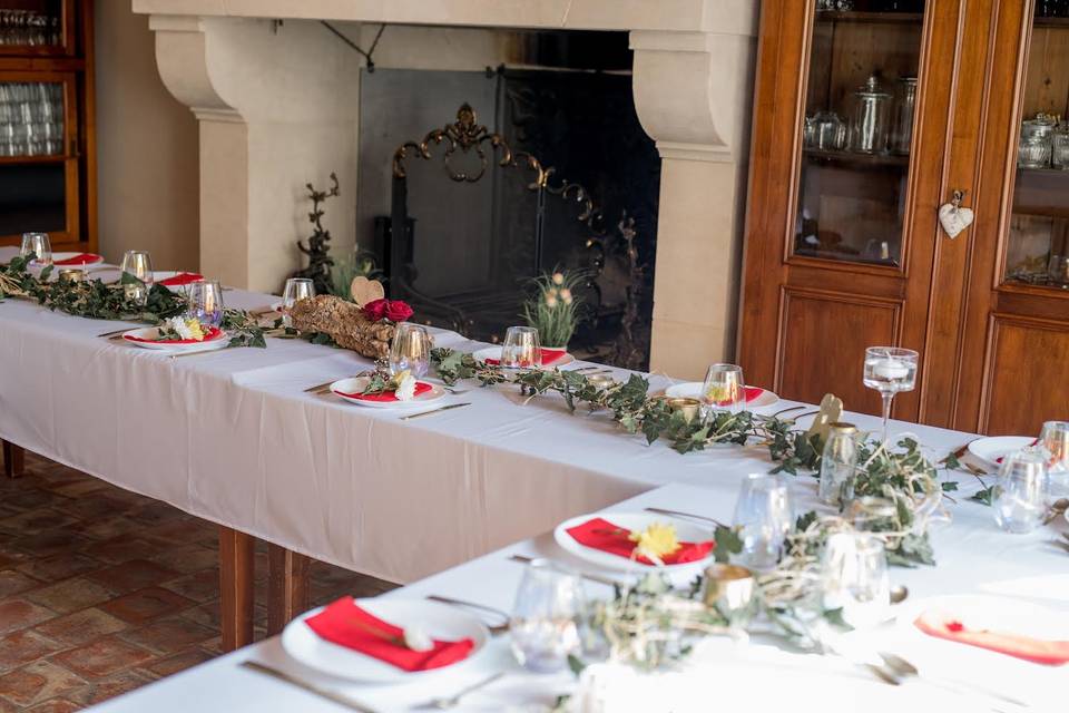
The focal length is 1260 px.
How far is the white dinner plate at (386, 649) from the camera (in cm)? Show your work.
Endpoints: (281, 639), (487, 639)
Real size ≈ 23.6 cm
Size in the image = 487 - 281 = 206 px
Depth = focal length · real size / size in the image = 1260 · 23.6 / 206 = 144.3 cm
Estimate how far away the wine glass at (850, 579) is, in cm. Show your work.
Endpoints: (854, 530), (854, 628)
Real size ≈ 11.4 cm
Size in the image = 628 - 530 = 98 px
Depth = focal length · real size / size in the image = 1260 · 11.4 / 98 = 146.6 cm
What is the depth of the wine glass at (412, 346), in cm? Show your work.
Endpoints: (414, 323), (414, 377)
Real size ≈ 11.8 cm
Size in the image = 377 - 323 = 54 px
Depth = focal length · real size / size in the image = 1260 · 11.8 / 54 = 275.3 cm
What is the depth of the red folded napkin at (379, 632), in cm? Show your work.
Endpoints: (315, 613), (459, 661)
Real size ≈ 17.4 cm
Size in the image = √((459 - 315)² + (661 - 613)²) = 152 px
Depth = focal length · real size / size in the image = 1260 · 17.4 / 152 = 144.2 cm
